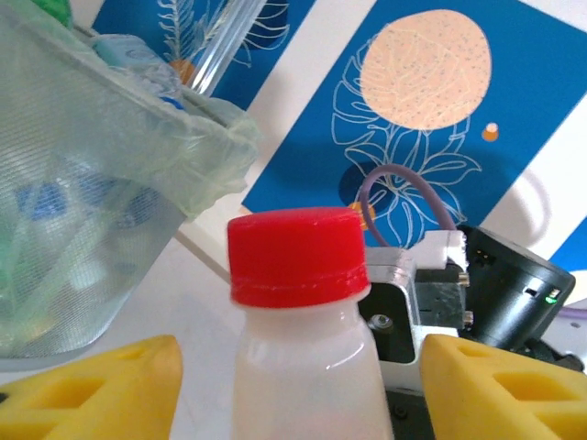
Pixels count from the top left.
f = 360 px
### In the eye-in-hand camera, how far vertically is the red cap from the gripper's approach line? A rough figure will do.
35 mm up

